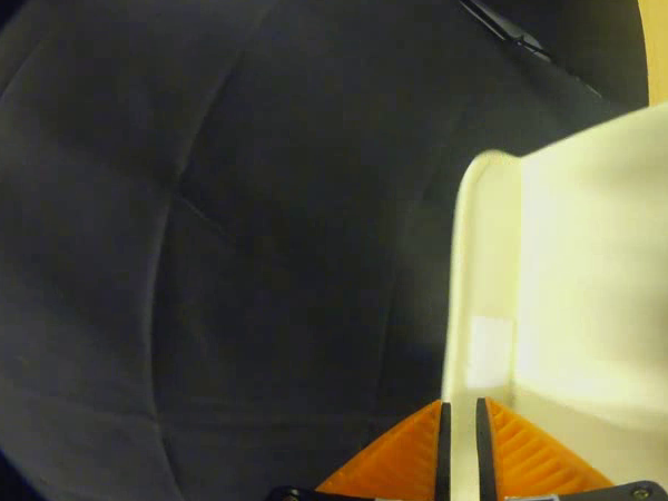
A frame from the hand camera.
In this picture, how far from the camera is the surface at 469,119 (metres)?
0.526 metres
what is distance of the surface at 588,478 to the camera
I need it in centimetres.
6.3 centimetres
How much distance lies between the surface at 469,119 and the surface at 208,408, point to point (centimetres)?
61.6 centimetres
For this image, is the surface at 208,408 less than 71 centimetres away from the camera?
yes
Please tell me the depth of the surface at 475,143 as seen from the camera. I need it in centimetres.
53.8 centimetres
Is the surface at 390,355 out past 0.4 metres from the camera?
yes
